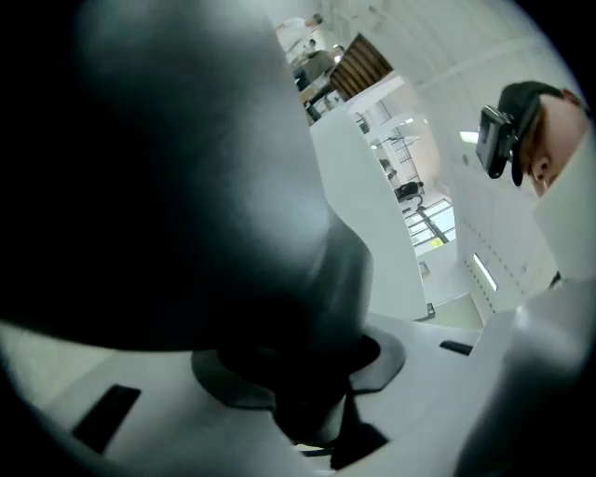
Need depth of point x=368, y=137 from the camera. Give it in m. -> approximately 2.68 m
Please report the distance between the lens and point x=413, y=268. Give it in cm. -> approximately 58 cm
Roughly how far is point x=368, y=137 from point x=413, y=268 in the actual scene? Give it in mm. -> approximately 3402 mm
